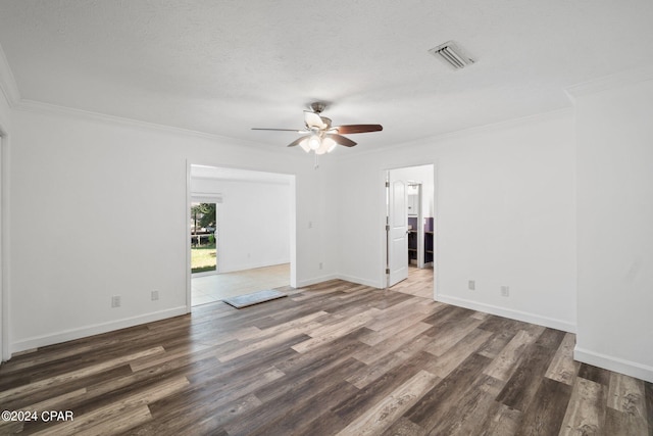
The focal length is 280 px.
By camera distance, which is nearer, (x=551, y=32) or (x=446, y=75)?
(x=551, y=32)

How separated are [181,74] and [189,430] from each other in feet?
8.67

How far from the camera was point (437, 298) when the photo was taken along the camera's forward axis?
4426 mm

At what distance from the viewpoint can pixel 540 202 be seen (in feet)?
11.4

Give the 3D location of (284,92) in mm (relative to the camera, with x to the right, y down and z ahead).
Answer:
(-404, -1198, 2680)

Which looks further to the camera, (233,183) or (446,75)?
(233,183)

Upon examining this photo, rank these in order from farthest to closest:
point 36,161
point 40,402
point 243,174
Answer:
1. point 243,174
2. point 36,161
3. point 40,402

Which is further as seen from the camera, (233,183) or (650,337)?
(233,183)

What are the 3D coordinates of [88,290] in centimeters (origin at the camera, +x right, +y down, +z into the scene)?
(-277, 84, 326)

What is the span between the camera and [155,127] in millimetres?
3668

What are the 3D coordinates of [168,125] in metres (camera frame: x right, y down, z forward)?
(-2.07, -1.22, 3.69)

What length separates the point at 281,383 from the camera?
92.3 inches

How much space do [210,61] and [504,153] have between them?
11.9ft

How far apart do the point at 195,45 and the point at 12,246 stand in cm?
290

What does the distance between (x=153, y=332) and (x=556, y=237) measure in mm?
4971

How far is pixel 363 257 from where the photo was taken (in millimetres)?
5539

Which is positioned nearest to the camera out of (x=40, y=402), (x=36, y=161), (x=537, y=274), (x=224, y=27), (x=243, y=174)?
(x=224, y=27)

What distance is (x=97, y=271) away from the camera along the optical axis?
3318 mm

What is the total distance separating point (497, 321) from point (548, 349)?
0.78 m

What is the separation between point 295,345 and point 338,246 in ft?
10.3

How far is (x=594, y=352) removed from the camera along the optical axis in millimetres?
2590

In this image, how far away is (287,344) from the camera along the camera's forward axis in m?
3.04

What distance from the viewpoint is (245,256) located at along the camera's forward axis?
25.6 ft
